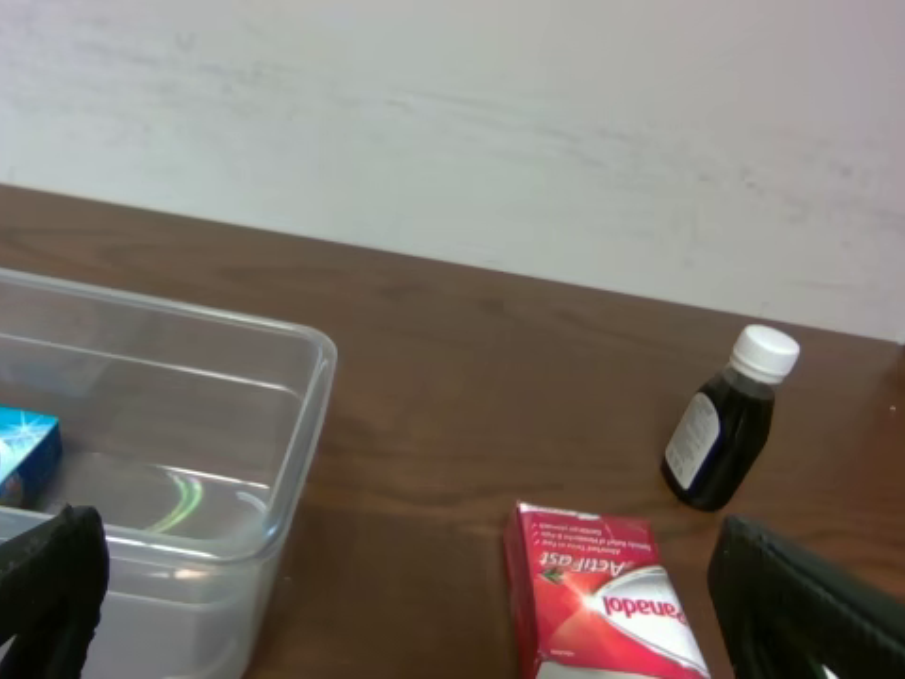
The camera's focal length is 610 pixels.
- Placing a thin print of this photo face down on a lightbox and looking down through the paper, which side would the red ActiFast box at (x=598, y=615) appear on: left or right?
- Left
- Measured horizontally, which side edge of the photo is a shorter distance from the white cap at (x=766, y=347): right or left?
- Right
